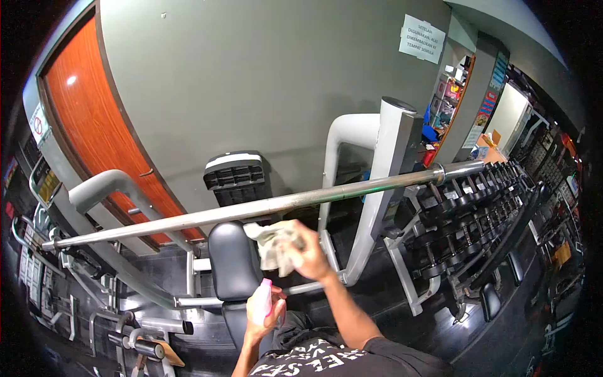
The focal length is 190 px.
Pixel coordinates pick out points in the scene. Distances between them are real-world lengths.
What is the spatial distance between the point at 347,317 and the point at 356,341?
8.1 centimetres

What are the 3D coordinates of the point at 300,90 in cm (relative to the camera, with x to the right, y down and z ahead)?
(0.2, -49.6, 79.1)

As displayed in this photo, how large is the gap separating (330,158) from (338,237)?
36.39 inches

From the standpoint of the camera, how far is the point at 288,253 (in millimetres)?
319

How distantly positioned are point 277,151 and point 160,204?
2.667ft

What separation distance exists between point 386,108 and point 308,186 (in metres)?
0.856

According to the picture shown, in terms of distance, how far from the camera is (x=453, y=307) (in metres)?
1.128

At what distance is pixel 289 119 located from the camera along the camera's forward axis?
85.3 cm

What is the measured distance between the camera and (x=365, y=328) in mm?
326

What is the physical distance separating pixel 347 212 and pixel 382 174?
0.986m

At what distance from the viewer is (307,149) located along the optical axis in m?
0.982

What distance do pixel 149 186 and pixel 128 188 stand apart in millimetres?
148

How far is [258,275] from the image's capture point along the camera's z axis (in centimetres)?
86.3

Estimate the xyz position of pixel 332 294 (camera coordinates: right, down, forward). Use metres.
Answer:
(0.065, 0.189, 0.341)

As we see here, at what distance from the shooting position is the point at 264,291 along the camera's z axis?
0.311 m

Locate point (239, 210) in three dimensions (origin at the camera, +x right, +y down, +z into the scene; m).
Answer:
(-0.119, 0.024, 0.367)

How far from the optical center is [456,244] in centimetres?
95.5

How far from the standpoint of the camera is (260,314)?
0.300 m
